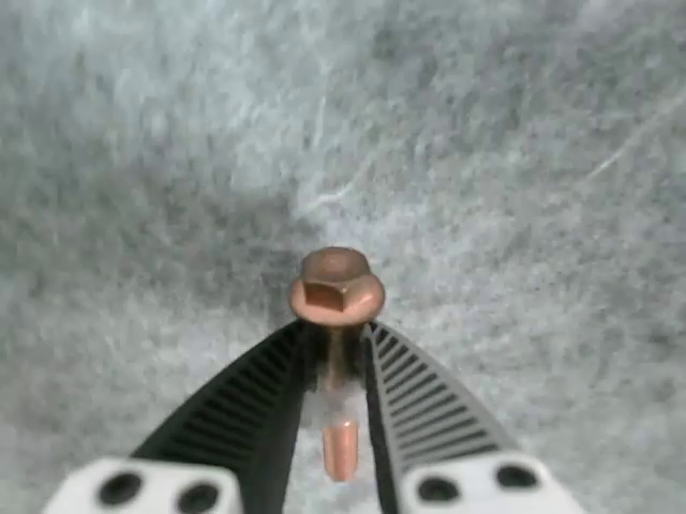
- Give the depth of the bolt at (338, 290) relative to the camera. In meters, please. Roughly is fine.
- About 0.10m
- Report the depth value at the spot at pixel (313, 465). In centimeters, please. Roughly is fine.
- About 15cm
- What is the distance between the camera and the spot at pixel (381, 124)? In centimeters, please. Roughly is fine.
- About 11cm
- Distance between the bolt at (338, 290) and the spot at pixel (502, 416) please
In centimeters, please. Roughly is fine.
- About 7cm
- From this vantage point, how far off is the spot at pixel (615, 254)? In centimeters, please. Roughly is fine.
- About 12cm
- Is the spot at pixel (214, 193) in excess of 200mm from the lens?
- No
